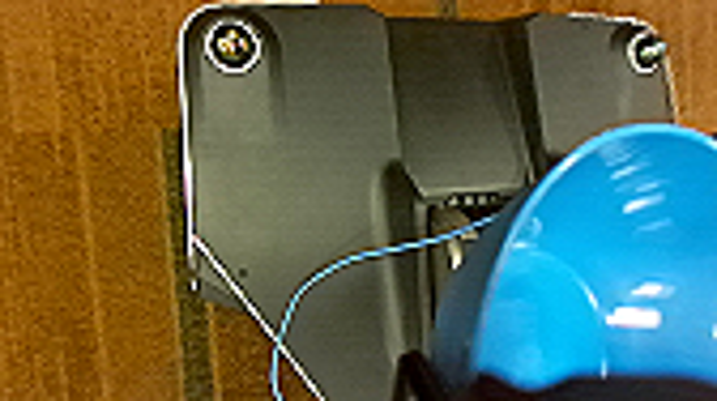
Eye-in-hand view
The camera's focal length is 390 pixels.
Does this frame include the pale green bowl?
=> No
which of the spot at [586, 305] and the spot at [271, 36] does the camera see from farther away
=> The spot at [271, 36]
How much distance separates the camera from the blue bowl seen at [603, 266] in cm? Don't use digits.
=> Eighteen centimetres
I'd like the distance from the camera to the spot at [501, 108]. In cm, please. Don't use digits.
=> Fifty-one centimetres
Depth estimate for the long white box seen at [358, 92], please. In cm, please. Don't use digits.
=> No long white box visible
